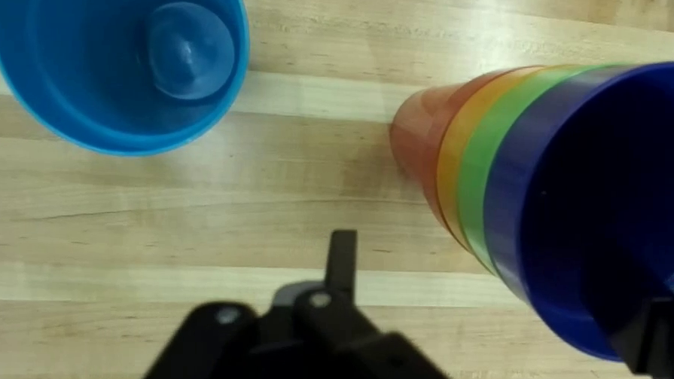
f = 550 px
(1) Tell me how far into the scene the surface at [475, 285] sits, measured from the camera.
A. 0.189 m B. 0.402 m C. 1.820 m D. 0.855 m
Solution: B
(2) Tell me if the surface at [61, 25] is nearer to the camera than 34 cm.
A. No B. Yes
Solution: B
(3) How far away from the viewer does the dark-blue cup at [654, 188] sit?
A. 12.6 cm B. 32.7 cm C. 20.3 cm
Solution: C
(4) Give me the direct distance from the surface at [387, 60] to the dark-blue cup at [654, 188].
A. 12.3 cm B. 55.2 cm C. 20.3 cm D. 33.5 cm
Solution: C
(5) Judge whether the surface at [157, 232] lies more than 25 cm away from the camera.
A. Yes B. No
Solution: A
